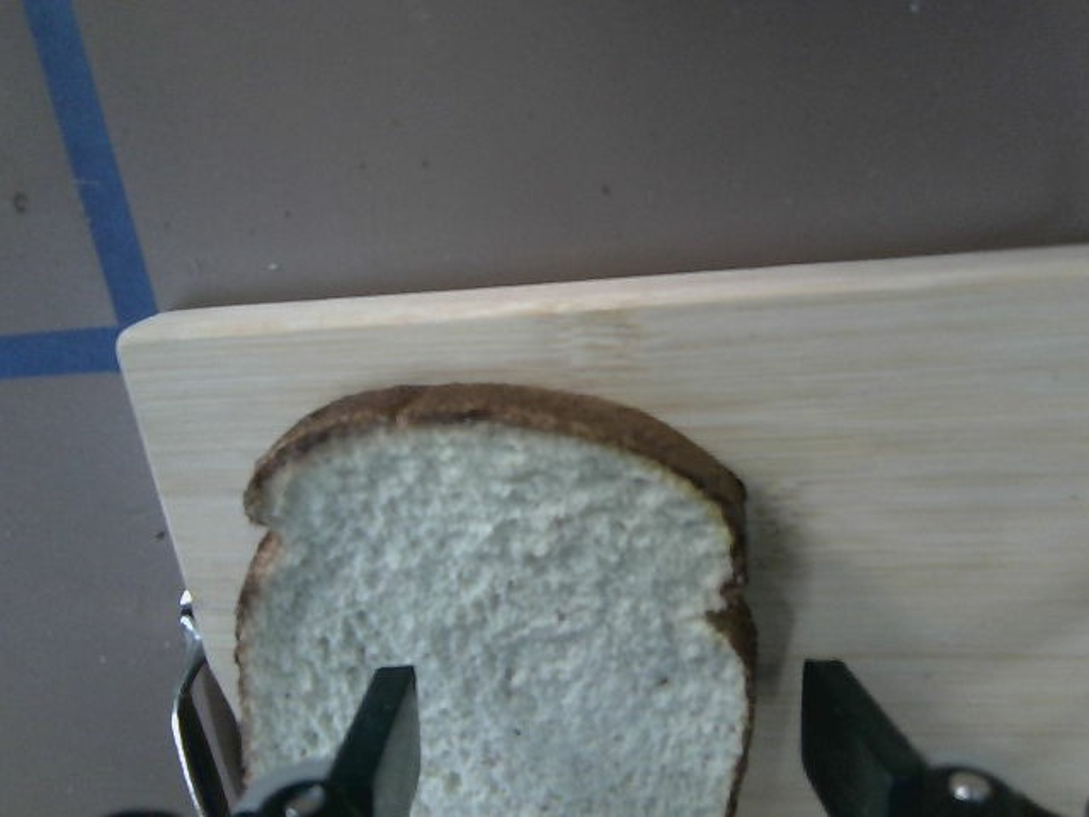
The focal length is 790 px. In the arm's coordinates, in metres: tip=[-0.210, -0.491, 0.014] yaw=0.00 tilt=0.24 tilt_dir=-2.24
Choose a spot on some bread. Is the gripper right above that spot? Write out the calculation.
Bread: pixel (535, 545)
Spot straight below the gripper: (606, 693)
Offset right in the picture: about -0.011 m
Offset up in the picture: about 0.039 m
Picture right, in the arm's axes = (cos(yaw), sin(yaw)) = (cos(0.00), sin(0.00)) = (1.000, 0.000)
Picture up, in the arm's axes = (-sin(yaw), cos(yaw)) = (0.000, 1.000)
Move = offset right * picture right + offset up * picture up = -0.011 * (1.000, 0.000) + 0.039 * (0.000, 1.000) = (-0.011, 0.039) m
New position = tip + move = (-0.210, -0.491) + (-0.011, 0.039) = (-0.221, -0.452) m
Length of the move = sqrt((-0.011)^2 + 0.039^2) = 0.041 m
Lined up (within 0.02 m)? 0.041 >= 0.02, so no
